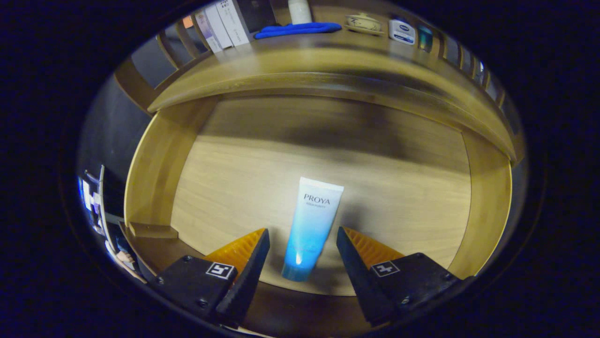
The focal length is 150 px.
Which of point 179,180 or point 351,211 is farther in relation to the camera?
point 179,180

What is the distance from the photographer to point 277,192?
0.172m

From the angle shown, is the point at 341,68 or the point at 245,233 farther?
the point at 245,233

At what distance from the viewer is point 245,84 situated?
8.7cm

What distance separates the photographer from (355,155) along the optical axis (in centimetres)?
17.4

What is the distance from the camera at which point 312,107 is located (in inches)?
8.30

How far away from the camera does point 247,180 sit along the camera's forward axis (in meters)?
0.183

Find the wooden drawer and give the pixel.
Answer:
(154, 164)

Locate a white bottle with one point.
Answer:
(300, 10)

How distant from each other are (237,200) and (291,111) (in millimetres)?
164

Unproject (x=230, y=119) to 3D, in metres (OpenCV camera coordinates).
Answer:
(-0.129, -0.102, 0.226)

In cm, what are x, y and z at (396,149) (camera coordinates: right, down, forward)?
(12.1, -3.2, 16.9)

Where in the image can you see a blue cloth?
(297, 29)

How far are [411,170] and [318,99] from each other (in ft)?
0.598

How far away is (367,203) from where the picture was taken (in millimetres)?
153

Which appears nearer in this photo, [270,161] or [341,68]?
[341,68]

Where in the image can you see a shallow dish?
[363, 23]

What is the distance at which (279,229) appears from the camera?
0.157 metres

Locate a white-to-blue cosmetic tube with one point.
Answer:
[310, 225]

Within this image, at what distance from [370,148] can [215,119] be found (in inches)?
10.64

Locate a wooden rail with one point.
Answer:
[165, 50]

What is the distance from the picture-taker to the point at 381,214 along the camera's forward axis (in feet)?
0.478

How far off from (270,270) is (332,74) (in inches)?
8.72
